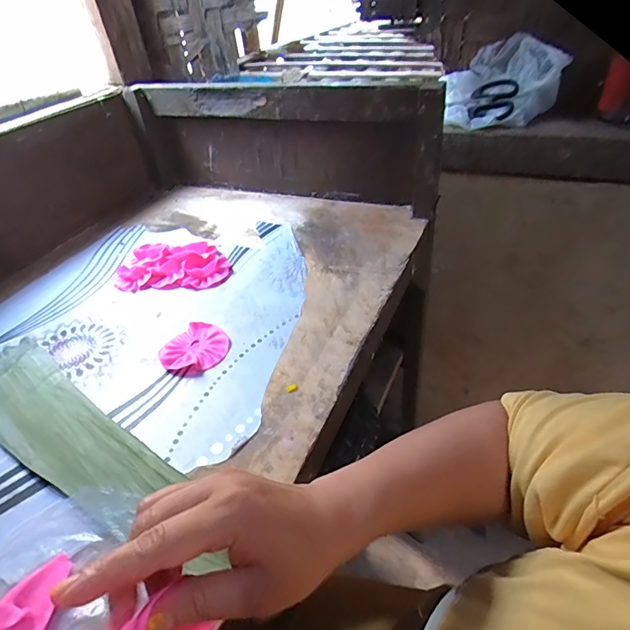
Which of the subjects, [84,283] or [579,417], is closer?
[579,417]

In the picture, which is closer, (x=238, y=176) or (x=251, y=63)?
(x=238, y=176)

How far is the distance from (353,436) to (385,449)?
0.383 m

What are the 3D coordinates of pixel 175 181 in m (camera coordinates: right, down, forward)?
(-0.276, -0.264, 0.870)

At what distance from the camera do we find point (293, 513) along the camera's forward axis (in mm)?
222

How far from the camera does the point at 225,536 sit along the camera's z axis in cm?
20.4

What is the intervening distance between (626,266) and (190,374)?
673 mm

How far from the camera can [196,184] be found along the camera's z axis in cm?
85.9

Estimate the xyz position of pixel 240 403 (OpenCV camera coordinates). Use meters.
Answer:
(-0.071, 0.085, 0.424)

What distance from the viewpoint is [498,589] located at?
27.4cm

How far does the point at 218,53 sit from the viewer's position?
0.873 meters

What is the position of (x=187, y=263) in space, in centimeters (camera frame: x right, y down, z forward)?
(-17.5, -7.1, 60.3)

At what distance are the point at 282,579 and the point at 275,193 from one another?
26.69 inches

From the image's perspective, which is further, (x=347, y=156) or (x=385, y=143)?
(x=347, y=156)

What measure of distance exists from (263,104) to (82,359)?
1.490 ft

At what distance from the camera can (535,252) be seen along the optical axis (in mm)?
725

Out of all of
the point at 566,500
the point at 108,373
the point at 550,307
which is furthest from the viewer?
the point at 550,307

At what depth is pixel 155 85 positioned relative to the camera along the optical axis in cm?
73.7

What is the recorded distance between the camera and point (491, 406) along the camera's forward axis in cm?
34.8

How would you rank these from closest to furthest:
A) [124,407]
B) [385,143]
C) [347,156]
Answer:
[124,407]
[385,143]
[347,156]

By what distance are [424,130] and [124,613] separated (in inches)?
22.99

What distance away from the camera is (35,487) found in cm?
37.1

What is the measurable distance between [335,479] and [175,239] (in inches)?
21.03
